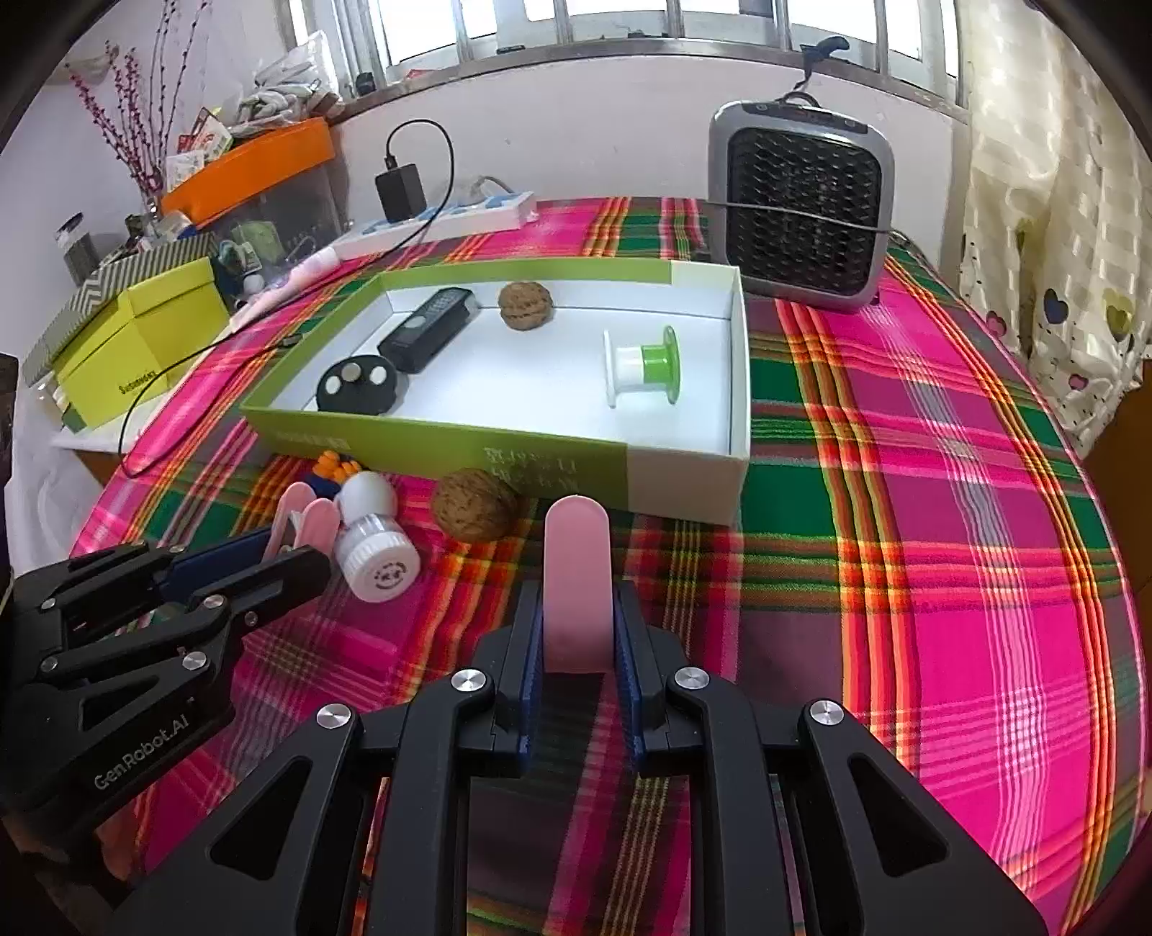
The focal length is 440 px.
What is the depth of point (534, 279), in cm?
24.5
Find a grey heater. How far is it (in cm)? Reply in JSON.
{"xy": [801, 183], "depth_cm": 18.2}
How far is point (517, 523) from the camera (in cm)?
16.0
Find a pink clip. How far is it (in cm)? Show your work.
Position in the image: (577, 541)
Edges: (575, 495), (579, 672)
Span in the image = sqrt((579 - 575)^2 + (672 - 495)^2) = 177 px
Real span ≈ 4.7 cm
Distance = focal length * real span / span in the image = 440 * 4.7 / 177 = 11.7 cm
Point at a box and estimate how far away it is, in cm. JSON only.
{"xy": [510, 404], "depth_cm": 20.5}
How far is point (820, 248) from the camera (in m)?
0.205
